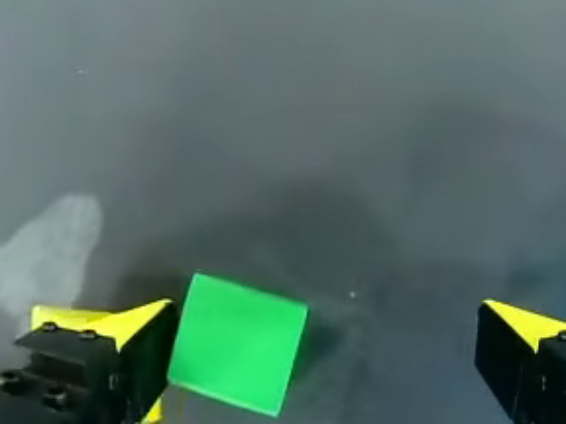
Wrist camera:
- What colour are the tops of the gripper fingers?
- They are yellow.
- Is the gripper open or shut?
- The gripper is open.
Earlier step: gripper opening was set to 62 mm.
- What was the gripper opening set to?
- 62 mm
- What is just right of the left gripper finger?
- A green cube
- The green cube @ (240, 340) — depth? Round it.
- 4in
